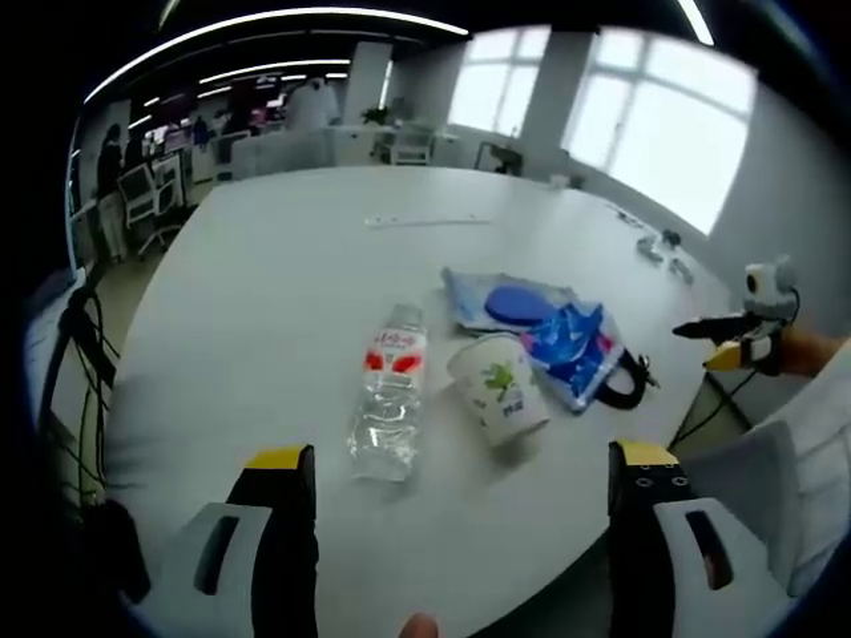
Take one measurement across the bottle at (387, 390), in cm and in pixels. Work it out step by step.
Actual size: about 4.2 cm
Edges: (363, 388), (420, 394)
Apparent size = sqrt((420 - 363)^2 + (394 - 388)^2) = 57 px
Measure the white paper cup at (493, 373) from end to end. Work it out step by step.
Actual size: about 8.3 cm
Edges: (476, 340), (523, 431)
Apparent size = sqrt((523 - 476)^2 + (431 - 340)^2) = 102 px
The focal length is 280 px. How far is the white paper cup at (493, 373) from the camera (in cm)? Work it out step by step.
Distance from the camera = focal length * actual size / apparent size = 280 * 8.3 / 102 = 22.8 cm
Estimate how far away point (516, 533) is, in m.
0.174
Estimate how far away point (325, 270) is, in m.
0.372
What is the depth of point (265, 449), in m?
0.180
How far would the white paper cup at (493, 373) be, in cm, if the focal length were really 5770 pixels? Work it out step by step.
Distance from the camera = focal length * actual size / apparent size = 5770 * 8.3 / 102 = 469.5 cm
